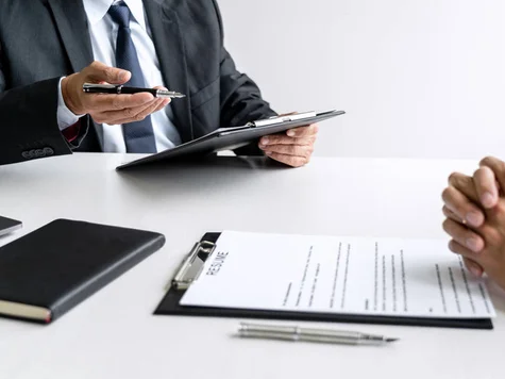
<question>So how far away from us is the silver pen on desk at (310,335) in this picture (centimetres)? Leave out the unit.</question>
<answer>83.2</answer>
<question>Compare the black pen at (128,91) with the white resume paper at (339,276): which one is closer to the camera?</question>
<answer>white resume paper</answer>
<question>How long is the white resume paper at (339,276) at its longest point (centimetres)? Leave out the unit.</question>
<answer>26.8</answer>
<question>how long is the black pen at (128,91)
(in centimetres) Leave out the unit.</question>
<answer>12.8</answer>
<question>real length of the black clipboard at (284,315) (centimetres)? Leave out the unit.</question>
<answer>30.5</answer>
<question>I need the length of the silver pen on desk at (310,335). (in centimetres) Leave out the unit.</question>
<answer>13.7</answer>
